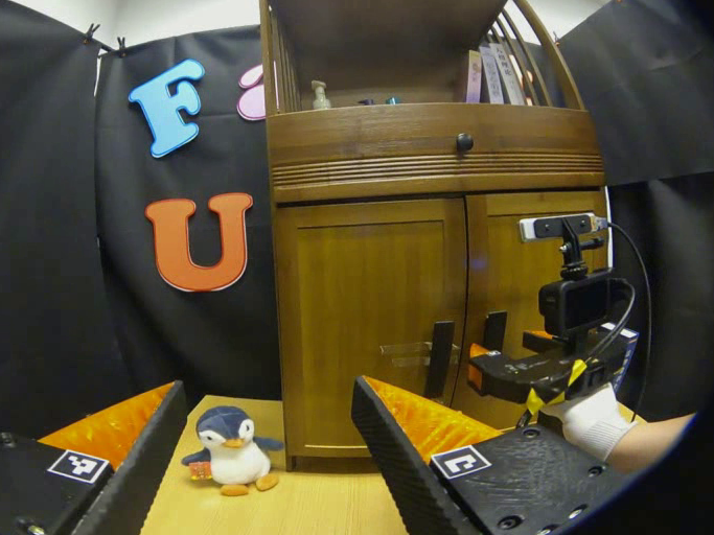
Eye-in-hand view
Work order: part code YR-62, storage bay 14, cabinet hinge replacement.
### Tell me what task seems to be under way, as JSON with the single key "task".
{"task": "opening or closing the cabinet doors with hand-held grippers"}

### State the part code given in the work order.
The part code is YR-62.

### Is the separation between the toy penguin at (x=233, y=451) and the camera under 30 centimetres?
No

### Depth of pixel (x=253, y=440) from the viewer?
56 centimetres

### Kindly provide the distance between pixel (x=386, y=54) and the toy penguin at (x=233, y=451).
118 centimetres

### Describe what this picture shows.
A wooden cabinet stands on a light wooden surface beside a plush penguin, with colourful letters on a black backdrop and a gloved hand working a second gripper at the right.

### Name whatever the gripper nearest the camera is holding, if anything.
Nothing; its jaws are empty.

